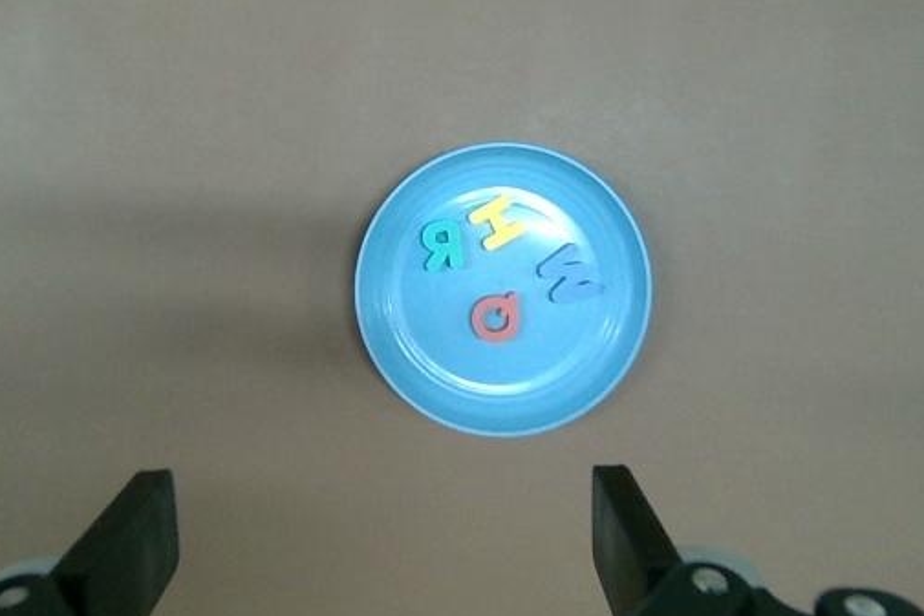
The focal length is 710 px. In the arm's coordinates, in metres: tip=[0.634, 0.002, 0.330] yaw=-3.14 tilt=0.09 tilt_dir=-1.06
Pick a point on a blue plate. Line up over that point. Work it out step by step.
Blue plate: at (504, 275)
Spot straight below the gripper: (433, 284)
Offset right in the image: about 0.050 m
Offset up in the image: about 0.006 m
Image right, in the arm's axes = (cos(yaw), sin(yaw)) = (cos(-3.14), sin(-3.14)) = (-1.000, -0.002)
Image up, in the arm's axes = (-sin(yaw), cos(yaw)) = (0.002, -1.000)
Move = offset right * image right + offset up * image up = 0.050 * (-1.000, -0.002) + 0.006 * (0.002, -1.000) = (-0.050, -0.006) m
Goal = tip + move = (0.634, 0.002) + (-0.050, -0.006) = (0.584, -0.004) m
Length of the move = sqrt((-0.050)^2 + (-0.006)^2) = 0.050 m
Already lined up (within 0.02 m)? 0.050 >= 0.02, so no
